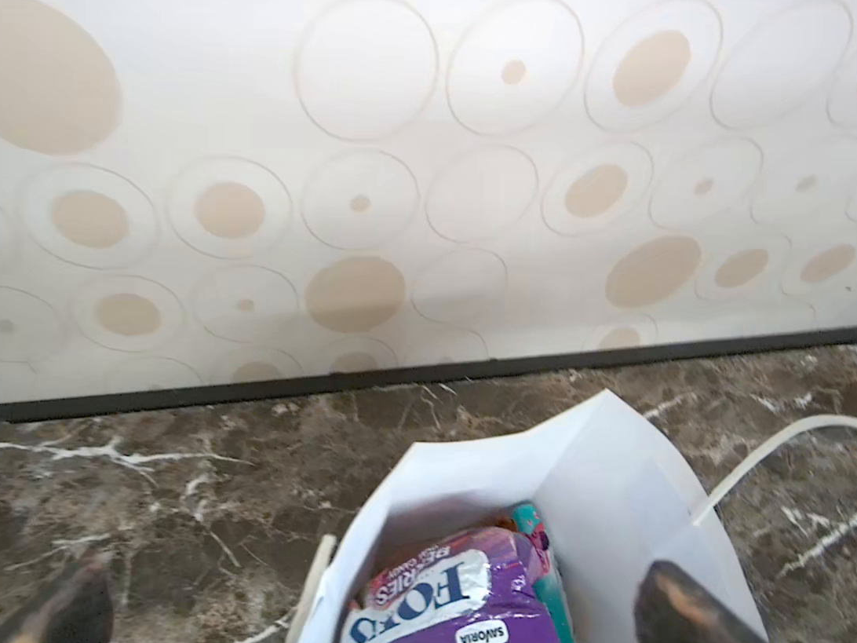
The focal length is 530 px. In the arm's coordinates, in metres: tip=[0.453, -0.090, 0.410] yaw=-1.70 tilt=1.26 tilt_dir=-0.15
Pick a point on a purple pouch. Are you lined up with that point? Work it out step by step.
Purple pouch: pixel (442, 630)
Spot straight below the gripper: below the picture
Error right in the picture ≈ 0.040 m
Error up in the picture ≈ 0.039 m
Picture right, in the arm's axes = (cos(yaw), sin(yaw)) = (cos(-1.70), sin(-1.70)) = (-0.129, -0.992)
Picture up, in the arm's axes = (-sin(yaw), cos(yaw)) = (0.992, -0.129)
Move = error right · picture right + error up · picture up = 0.040 · (-0.129, -0.992) + 0.039 · (0.992, -0.129) = (0.034, -0.045) m
Goal = tip + move = (0.453, -0.090) + (0.034, -0.045) = (0.487, -0.135) m
Distance to move = √(0.034² + (-0.045)²) = 0.056 m
Lined up (within 0.02 m)? 0.056 ≥ 0.02, so no
